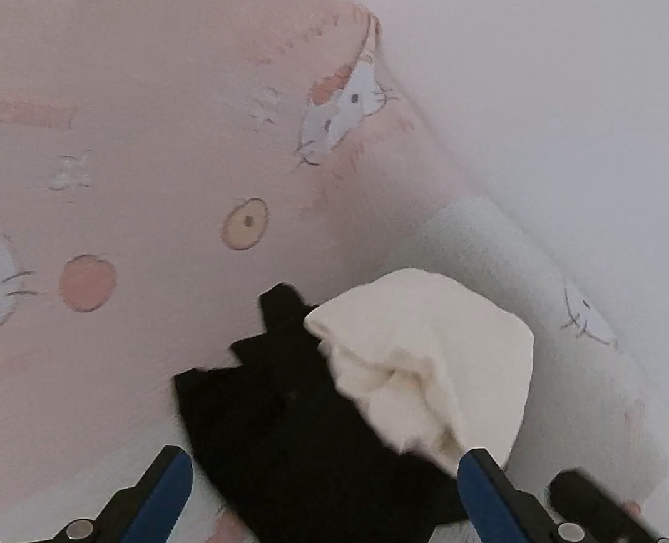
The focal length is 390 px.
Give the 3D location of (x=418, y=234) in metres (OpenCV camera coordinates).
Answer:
(0.094, -0.043, 0.427)

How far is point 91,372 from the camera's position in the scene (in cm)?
33.0

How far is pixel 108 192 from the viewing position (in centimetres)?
37.0

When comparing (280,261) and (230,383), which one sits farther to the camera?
(280,261)

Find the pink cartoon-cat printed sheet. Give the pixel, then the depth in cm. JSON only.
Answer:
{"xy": [16, 181], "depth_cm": 28.8}

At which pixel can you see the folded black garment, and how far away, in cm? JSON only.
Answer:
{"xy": [304, 456], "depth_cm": 26.5}

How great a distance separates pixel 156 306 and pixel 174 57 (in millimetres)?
291

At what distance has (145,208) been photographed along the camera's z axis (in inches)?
15.92

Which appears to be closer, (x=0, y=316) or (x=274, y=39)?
(x=0, y=316)

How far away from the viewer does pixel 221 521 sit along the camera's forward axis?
0.28 meters

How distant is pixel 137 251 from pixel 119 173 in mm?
94

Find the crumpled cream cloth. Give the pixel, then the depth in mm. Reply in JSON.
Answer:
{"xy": [429, 350], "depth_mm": 252}

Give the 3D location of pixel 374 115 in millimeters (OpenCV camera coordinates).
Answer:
(52, -204, 469)

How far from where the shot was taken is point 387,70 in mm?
485

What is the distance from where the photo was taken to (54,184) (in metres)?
0.32

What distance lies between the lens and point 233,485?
28.7 centimetres

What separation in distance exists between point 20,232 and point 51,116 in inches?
4.90

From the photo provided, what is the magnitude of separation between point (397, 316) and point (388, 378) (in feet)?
0.15

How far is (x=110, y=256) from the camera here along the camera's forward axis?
382 mm
